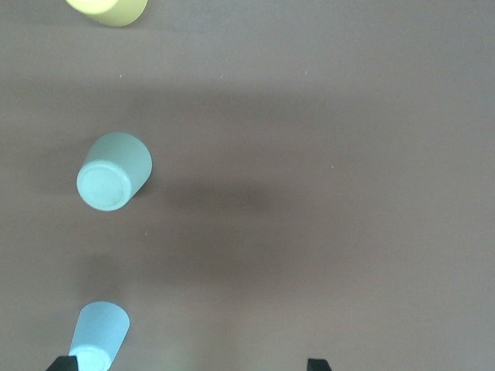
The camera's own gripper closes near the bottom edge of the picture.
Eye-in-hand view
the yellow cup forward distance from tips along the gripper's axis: 19.3 centimeters
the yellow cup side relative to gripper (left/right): left
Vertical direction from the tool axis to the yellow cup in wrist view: up
